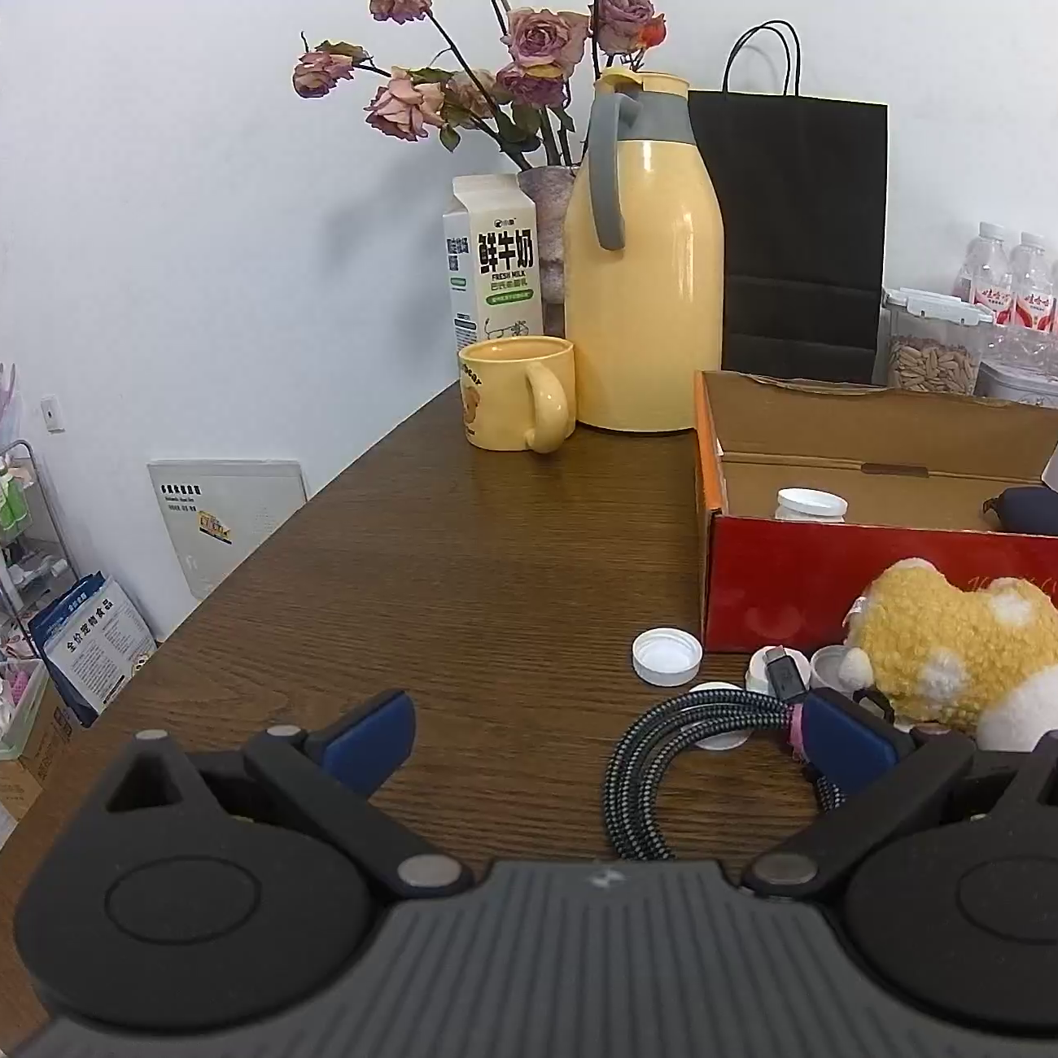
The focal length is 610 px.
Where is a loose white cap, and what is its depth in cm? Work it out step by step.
Location: (666, 653)
Edge pixels: (631, 657), (701, 657)
Apparent size = 701 - 631 = 70 px
True size ≈ 3.0 cm
Distance from the camera = focal length · true size / apparent size = 610 · 3.0 / 70 = 26.1 cm
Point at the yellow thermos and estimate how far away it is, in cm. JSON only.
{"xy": [646, 286], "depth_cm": 44.8}
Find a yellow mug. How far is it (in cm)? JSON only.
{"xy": [516, 402], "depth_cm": 45.6}
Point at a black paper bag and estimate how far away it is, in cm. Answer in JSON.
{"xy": [794, 246], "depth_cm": 53.6}
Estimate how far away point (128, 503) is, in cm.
102.3
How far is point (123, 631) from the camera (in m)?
1.101
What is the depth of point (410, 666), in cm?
26.7
